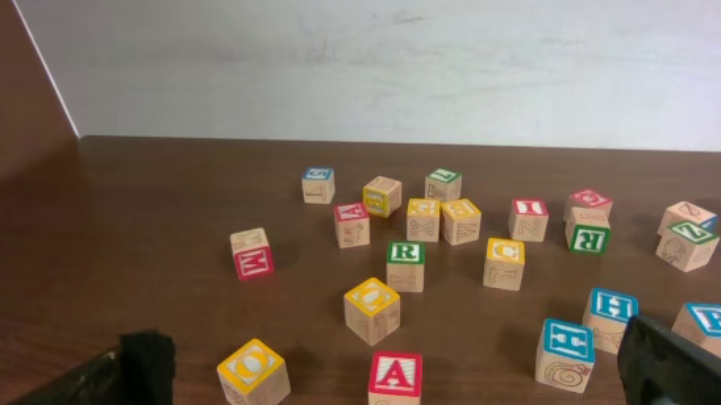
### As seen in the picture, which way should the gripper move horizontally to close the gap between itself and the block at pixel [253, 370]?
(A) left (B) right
A

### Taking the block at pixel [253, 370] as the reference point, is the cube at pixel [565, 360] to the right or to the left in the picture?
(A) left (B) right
B

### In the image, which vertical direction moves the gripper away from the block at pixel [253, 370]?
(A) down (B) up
B

